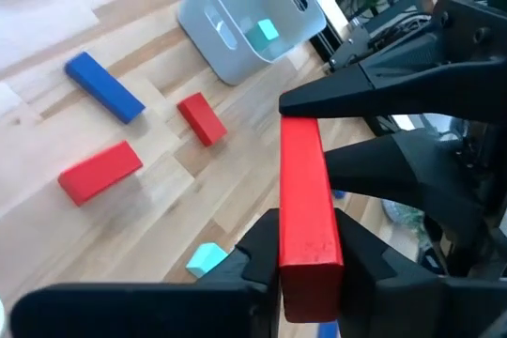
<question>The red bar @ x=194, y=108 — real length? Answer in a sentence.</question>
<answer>It's 6.0 centimetres long.</answer>
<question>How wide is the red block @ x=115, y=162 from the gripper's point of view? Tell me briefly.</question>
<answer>About 2.9 centimetres.</answer>
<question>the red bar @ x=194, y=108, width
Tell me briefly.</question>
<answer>Somewhere near 3.2 centimetres.</answer>
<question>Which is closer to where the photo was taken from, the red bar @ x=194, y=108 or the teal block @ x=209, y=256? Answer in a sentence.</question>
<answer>The teal block is nearer.</answer>
